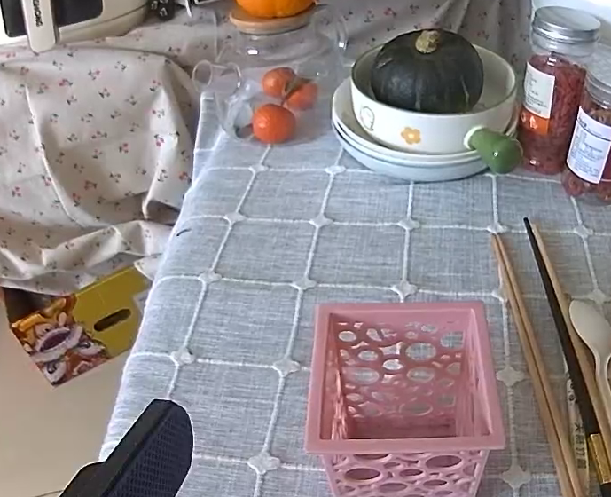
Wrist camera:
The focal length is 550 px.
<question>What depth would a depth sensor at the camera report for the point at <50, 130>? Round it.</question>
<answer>Somewhere near 23 inches.</answer>
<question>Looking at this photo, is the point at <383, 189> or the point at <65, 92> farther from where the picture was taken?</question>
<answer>The point at <65, 92> lies farther out.</answer>
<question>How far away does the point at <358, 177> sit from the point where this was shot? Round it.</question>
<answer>I'd estimate 19 inches.</answer>
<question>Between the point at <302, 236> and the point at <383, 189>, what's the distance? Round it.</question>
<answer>Approximately 3 inches.</answer>
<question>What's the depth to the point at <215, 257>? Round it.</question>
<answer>Looks like 17 inches.</answer>
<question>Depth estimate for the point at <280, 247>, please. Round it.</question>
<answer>Maybe 17 inches.</answer>
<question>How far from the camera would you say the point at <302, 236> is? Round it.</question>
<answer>17 inches from the camera.</answer>
